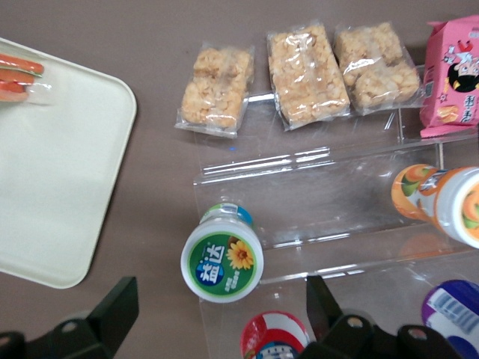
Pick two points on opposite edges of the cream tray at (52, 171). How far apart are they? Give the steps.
Physical span ≈ 27.6 cm
Edges: (68, 61), (68, 287)
Span in the image = 287 − 61 = 226 px
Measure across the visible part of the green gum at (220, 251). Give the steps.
Physical span ≈ 5.5 cm
Edges: (192, 233), (260, 279)
Span in the image = √((260 − 192)² + (279 − 233)²) = 82 px
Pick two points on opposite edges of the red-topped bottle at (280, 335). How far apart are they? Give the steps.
Physical span ≈ 4.7 cm
Edges: (241, 335), (307, 335)
Span in the image = 307 − 241 = 66 px
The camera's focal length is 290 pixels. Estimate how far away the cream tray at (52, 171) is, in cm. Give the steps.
Depth = focal length × physical span ÷ span in the image = 290 × 27.6 ÷ 226 = 35.4 cm
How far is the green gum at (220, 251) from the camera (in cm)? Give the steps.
Depth = focal length × physical span ÷ span in the image = 290 × 5.5 ÷ 82 = 19.5 cm
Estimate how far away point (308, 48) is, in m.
0.314
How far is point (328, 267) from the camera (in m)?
0.363
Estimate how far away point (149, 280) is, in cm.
36.5
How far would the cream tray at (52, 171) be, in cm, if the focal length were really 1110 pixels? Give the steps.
Depth = focal length × physical span ÷ span in the image = 1110 × 27.6 ÷ 226 = 135.6 cm
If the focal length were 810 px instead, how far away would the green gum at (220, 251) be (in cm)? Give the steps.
Depth = focal length × physical span ÷ span in the image = 810 × 5.5 ÷ 82 = 54.3 cm
